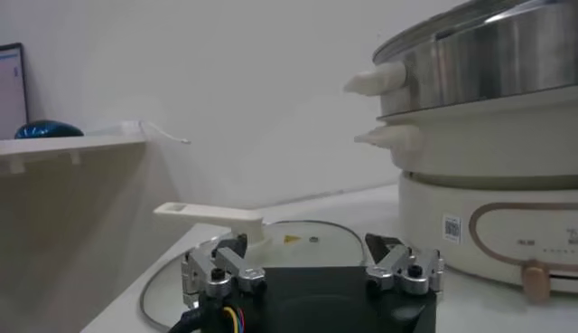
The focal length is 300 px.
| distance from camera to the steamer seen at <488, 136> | 23.2 centimetres. |
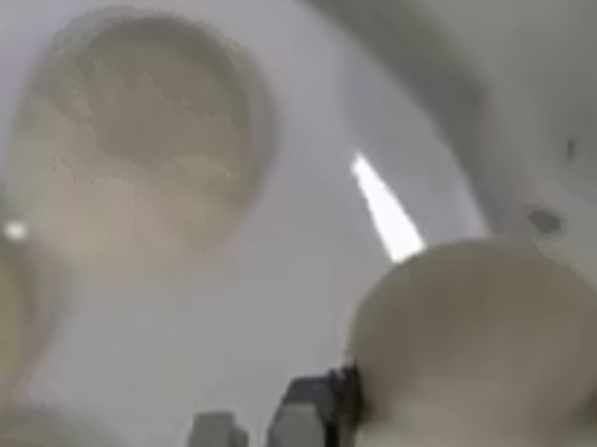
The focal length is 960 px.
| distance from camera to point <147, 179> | 36.7 centimetres. |
